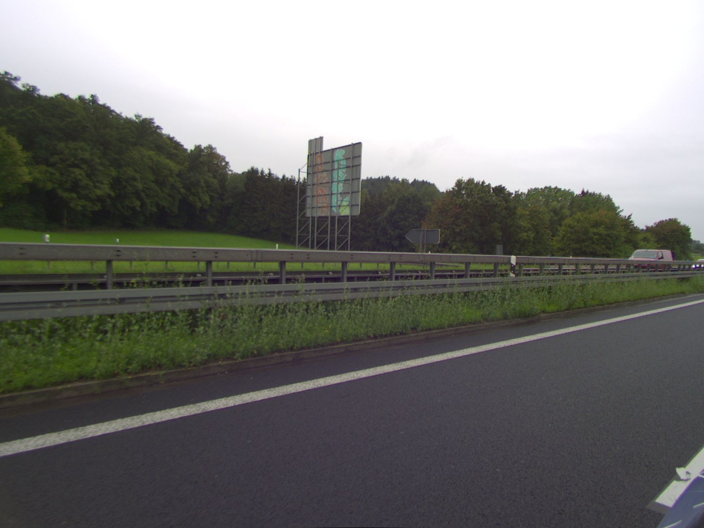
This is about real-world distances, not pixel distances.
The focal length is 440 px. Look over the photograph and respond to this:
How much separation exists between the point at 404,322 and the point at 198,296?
376cm

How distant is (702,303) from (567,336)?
11.1m

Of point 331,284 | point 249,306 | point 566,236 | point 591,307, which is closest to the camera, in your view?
point 249,306

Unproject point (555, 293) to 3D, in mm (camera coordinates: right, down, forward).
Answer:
(5922, 819, 12618)

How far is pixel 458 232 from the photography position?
49675mm

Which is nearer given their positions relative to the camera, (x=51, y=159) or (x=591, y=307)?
(x=591, y=307)

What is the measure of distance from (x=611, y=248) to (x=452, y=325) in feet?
236

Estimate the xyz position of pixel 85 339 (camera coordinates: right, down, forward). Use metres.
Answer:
(-3.24, 0.88, 5.38)

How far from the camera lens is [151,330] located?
614 cm

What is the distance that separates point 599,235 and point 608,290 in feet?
201

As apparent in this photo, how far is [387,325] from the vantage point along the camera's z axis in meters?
8.01

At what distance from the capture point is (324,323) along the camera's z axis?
7.47 meters

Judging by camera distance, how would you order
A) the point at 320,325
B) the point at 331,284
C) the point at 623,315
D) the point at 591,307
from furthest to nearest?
the point at 591,307, the point at 623,315, the point at 331,284, the point at 320,325

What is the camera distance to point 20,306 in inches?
202

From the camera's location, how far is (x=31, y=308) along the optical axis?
16.9ft

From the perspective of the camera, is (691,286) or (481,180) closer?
(691,286)

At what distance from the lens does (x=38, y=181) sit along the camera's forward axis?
75574 millimetres

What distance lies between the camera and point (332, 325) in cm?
736

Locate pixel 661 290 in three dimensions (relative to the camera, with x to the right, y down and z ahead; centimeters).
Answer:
(1299, 105, 1803)

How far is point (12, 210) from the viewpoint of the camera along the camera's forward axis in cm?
7509

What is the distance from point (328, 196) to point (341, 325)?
2114cm

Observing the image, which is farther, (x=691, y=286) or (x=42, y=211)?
(x=42, y=211)

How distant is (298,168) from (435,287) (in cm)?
2072
